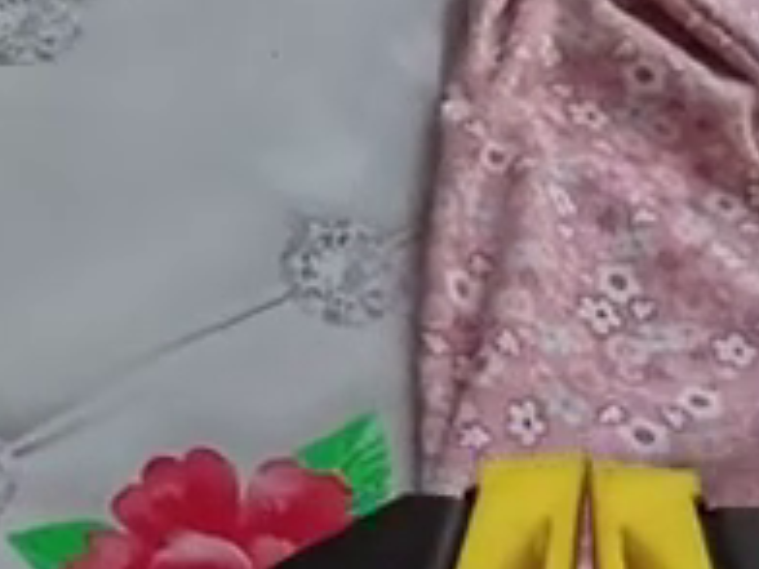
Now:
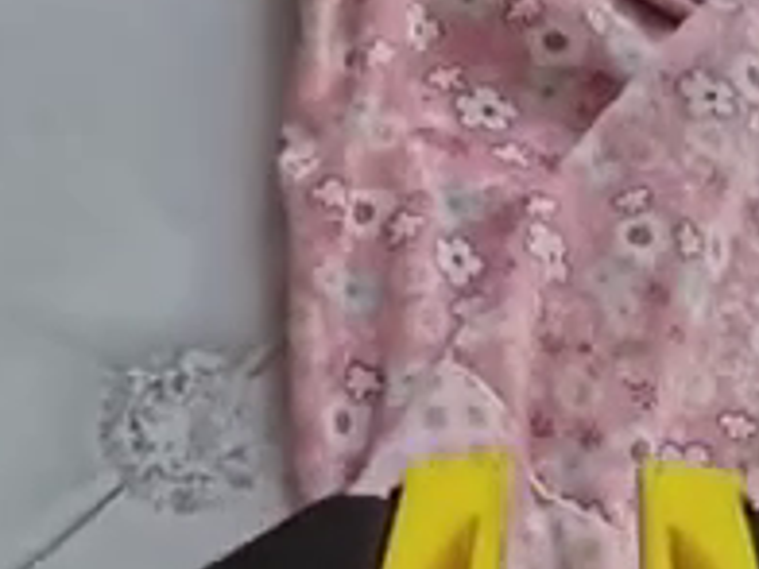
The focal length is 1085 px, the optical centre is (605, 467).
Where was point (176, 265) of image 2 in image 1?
[354, 161]
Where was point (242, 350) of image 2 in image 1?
[393, 228]
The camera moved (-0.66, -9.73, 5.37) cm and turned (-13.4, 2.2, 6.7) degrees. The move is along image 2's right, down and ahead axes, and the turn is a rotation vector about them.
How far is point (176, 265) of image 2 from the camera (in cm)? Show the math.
Same point in image 1: (354, 161)
Lens distortion: too large to triangulate
Depth by eye ≈ 20.4 cm
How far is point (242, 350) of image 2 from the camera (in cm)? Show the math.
Same point in image 1: (393, 228)
Lens distortion: too large to triangulate
Depth by eye ≈ 20.7 cm
